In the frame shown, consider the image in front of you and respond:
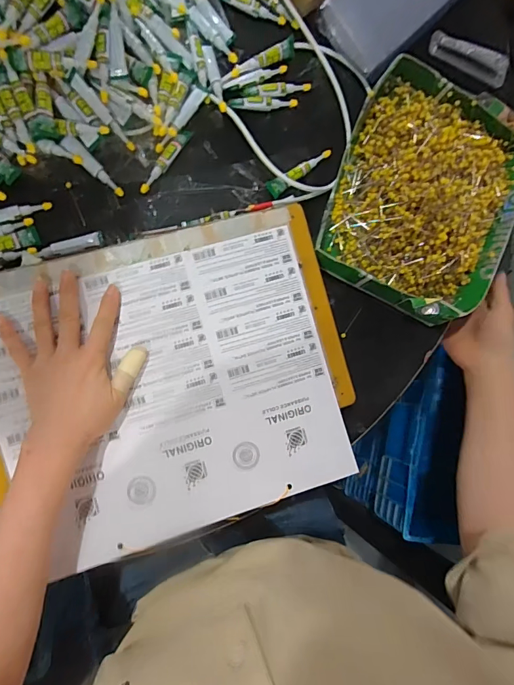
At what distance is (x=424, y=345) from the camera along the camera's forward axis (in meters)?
0.517

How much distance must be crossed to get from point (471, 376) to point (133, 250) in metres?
0.411

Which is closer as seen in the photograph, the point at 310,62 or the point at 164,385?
the point at 164,385

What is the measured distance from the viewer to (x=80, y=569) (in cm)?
34.6

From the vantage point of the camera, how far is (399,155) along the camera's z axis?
0.483 metres

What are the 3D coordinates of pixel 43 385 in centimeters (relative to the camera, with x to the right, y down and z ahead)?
(-19.4, 4.1, 34.1)

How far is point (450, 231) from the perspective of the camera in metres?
0.472

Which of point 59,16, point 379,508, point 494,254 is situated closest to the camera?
point 59,16

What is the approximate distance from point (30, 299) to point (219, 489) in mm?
261

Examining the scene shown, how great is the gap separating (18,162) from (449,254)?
1.559 ft

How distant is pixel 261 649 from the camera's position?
202mm

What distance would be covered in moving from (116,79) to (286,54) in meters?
0.198

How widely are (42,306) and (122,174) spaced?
17.7 centimetres

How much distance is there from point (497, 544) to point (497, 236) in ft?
1.204

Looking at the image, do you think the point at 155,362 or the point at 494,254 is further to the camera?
the point at 494,254

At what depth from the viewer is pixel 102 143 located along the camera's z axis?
0.443 m

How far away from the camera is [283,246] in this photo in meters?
0.436

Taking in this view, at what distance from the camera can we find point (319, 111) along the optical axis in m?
0.505

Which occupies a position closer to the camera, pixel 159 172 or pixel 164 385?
pixel 164 385

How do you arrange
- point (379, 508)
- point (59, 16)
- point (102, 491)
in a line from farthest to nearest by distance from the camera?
1. point (379, 508)
2. point (59, 16)
3. point (102, 491)

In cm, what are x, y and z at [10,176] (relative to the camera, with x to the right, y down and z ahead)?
(-25.1, -16.4, 40.5)

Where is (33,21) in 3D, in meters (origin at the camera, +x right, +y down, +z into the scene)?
(-0.223, -0.311, 0.414)

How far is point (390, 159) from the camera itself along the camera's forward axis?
0.485 m
